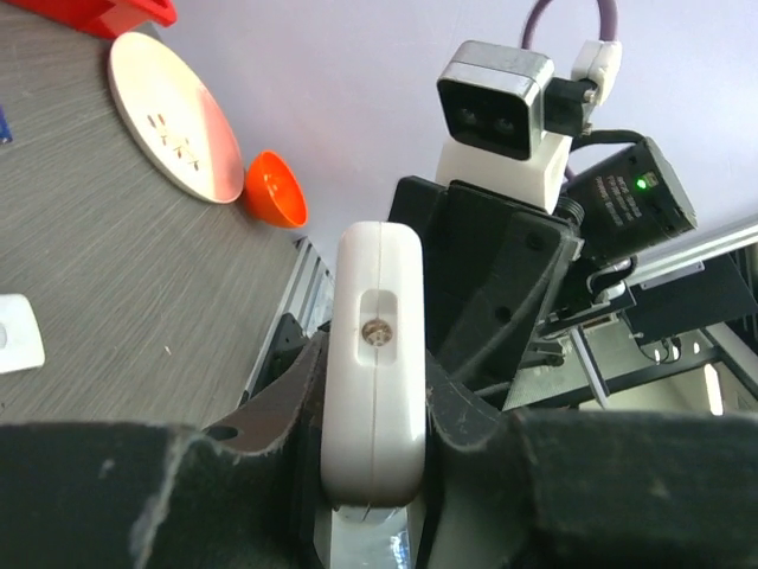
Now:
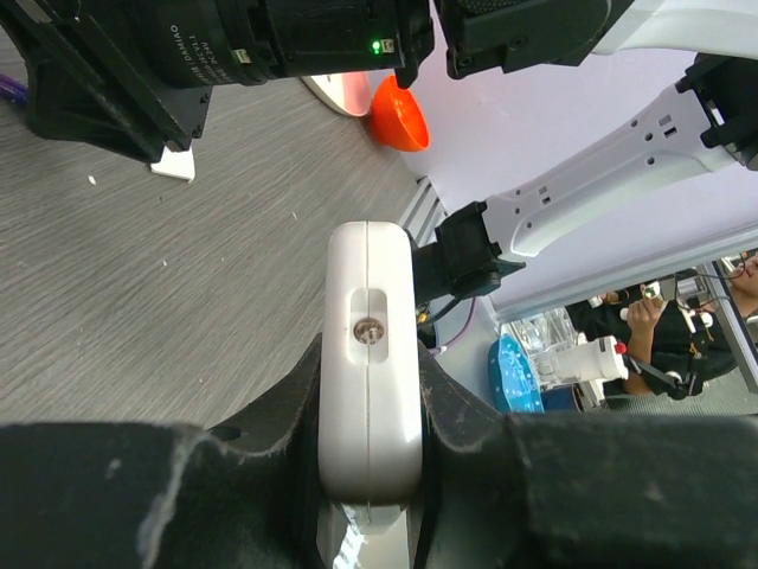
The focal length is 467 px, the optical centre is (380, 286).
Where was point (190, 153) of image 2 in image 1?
[37, 332]
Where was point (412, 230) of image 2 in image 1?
[293, 311]
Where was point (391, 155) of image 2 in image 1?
[266, 232]
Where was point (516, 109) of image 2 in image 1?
[390, 177]
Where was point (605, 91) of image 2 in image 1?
hidden
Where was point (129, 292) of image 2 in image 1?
out of view
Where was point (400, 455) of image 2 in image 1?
moved
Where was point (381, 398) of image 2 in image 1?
moved
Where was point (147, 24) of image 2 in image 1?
out of view
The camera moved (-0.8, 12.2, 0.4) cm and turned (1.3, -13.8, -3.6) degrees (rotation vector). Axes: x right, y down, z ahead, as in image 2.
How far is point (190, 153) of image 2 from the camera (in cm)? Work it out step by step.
Match in image 1: (37, 332)
Lens distortion: small
Without the rotation = (37, 332) rotated by (-1.3, 13.8, 3.6) degrees = (184, 321)
Disparity in y = 321 - 153 = 168 px
Pixels from centre = 321 - 286 = 35 px
Depth = (focal length * move down - pixels from centre * move ahead) / disparity = (467 * 12.2 - 35 * 0.4) / 168 = (5697.4 - 14) / 168 = 5683.4 / 168 = 33.8 cm
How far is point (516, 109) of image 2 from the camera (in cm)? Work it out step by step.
Match in image 1: (390, 177)
Lens distortion: small
Without the rotation = (390, 177) rotated by (-1.3, 13.8, 3.6) degrees = (512, 189)
Disparity in y = 189 - 109 = 80 px
Pixels from centre = 189 - 286 = -97 px
Depth = (focal length * move down - pixels from centre * move ahead) / disparity = (467 * 12.2 - (-97) * 0.4) / 80 = (5697.4 - (-38.8)) / 80 = 5736.2 / 80 = 71.7 cm
